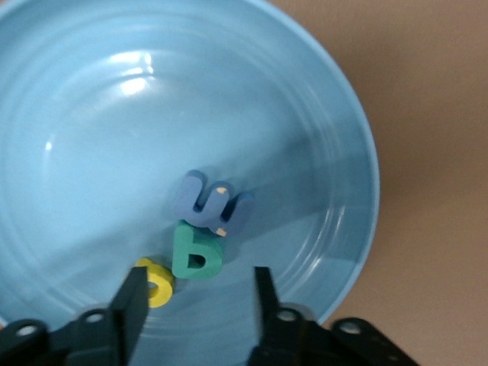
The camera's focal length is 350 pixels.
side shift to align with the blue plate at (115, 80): 3.7 centimetres to the left
